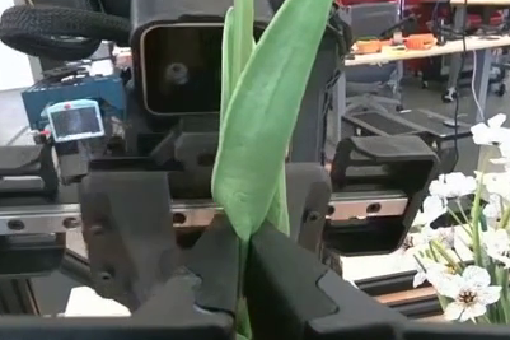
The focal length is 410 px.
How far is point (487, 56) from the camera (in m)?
3.27
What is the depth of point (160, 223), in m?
0.14
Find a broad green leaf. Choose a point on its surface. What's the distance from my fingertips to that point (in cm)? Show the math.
Where the fingertips would meet: pixel (246, 230), depth ≈ 10.9 cm
Broad green leaf: pixel (270, 91), depth ≈ 8.9 cm
Ahead = object depth − fingertip depth = 8.9 − 10.9 = -2.0 cm
Right of the fingertips ≈ 0.3 cm
Down from the fingertips ≈ -3.3 cm
Straight-line distance = √(ahead² + right² + down²) = √((-2.0)² + 0.3² + (-3.3)²) = 3.9 cm
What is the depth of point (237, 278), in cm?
7.2
